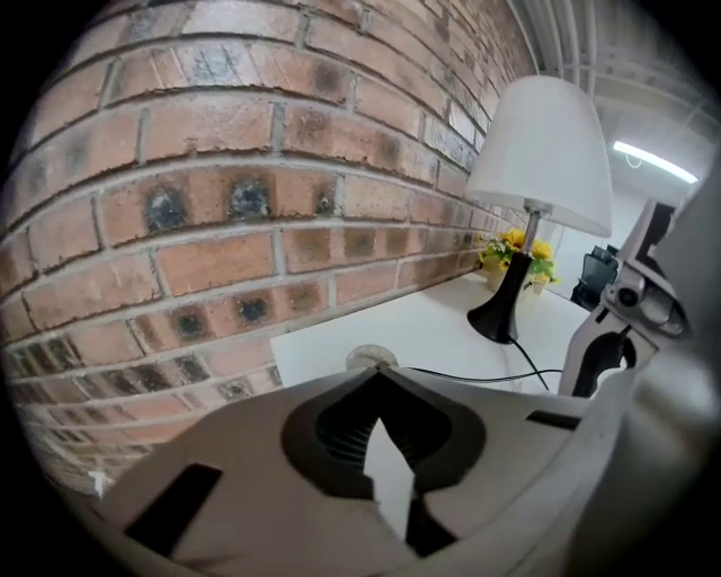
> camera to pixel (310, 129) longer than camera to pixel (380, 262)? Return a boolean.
False
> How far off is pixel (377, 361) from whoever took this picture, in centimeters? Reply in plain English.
From the viewpoint of this photo, pixel (377, 361) is 18.4 cm away.
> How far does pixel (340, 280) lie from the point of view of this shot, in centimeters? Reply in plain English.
The estimated depth of pixel (340, 280) from the camera is 22.0 cm.
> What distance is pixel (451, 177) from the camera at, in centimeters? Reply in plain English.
The estimated depth of pixel (451, 177) from the camera is 27.1 cm.
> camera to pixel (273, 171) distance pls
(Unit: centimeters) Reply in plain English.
Measured from the camera, pixel (273, 171) is 12.3 cm away.
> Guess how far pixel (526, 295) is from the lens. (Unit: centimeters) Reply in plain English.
Along the camera's viewing axis, pixel (526, 295) is 36.0 cm out.
